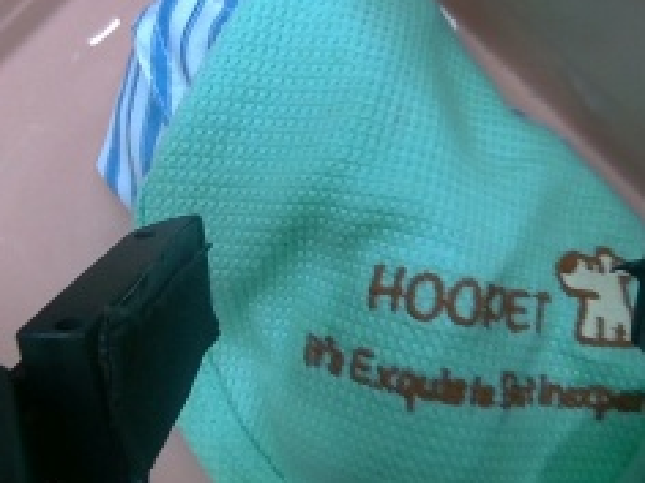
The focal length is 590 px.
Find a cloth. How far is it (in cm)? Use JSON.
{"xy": [444, 437], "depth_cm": 13.4}
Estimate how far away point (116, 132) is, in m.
0.159
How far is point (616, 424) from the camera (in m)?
0.131
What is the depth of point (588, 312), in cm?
13.8
